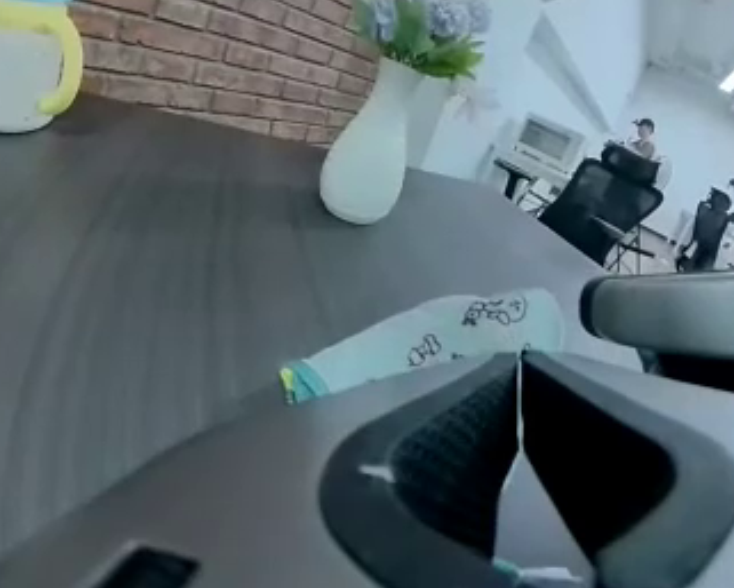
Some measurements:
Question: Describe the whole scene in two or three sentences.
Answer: A dark gripper reaches over a dark grey wood-grain table, with a pale mint-green item with black line drawings lying just beyond it. A white vase of bluish flowers and part of a white mug with a yellow handle stand near a brick-patterned wall. In the background is a bright room with black office chairs, a monitor and a person wearing a cap.

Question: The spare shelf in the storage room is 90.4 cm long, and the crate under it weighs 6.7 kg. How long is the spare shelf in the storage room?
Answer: The spare shelf is 90.4 cm long.

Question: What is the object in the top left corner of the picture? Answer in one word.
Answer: Mug

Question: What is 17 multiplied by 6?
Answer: It is 102.

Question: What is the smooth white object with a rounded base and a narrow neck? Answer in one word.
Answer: Vase

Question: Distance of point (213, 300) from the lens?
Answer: Approximately 28.1 cm.

